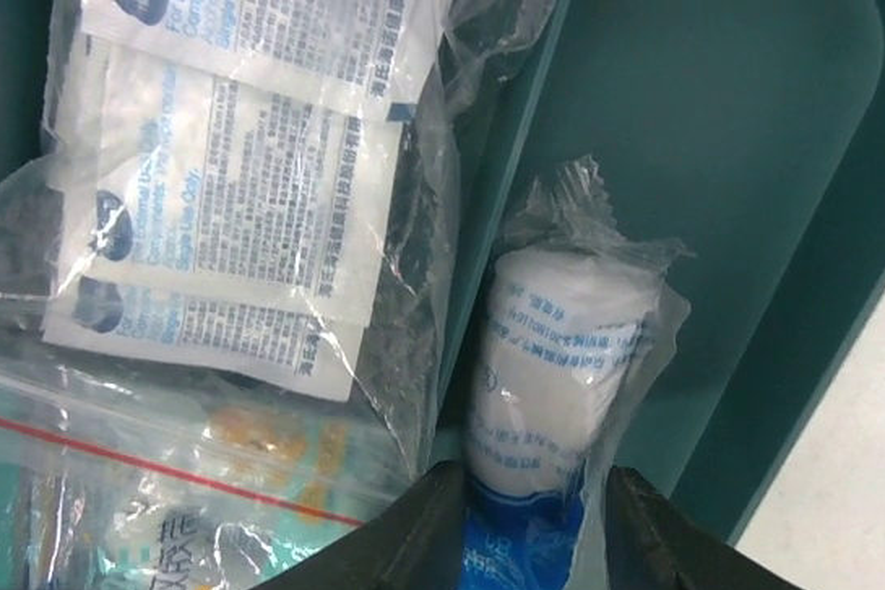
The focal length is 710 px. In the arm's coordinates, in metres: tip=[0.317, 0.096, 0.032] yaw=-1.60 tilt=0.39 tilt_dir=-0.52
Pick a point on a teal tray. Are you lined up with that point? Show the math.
Teal tray: at (775, 195)
Going straight down, the gripper lands at: (532, 475)
Error right in the picture ~ 0.057 m
Error up in the picture ~ 0.052 m
Picture right, in the arm's axes = (cos(yaw), sin(yaw)) = (cos(-1.60), sin(-1.60)) = (-0.029, -1.000)
Picture up, in the arm's axes = (-sin(yaw), cos(yaw)) = (1.000, -0.029)
Move = error right * picture right + error up * picture up = 0.057 * (-0.029, -1.000) + 0.052 * (1.000, -0.029) = (0.050, -0.059) m
Target = tip + move = (0.317, 0.096) + (0.050, -0.059) = (0.367, 0.037) m
Distance to move = sqrt(0.050**2 + (-0.059)**2) = 0.077 m
Lined up (within 0.02 m)? 0.077 >= 0.02, so no
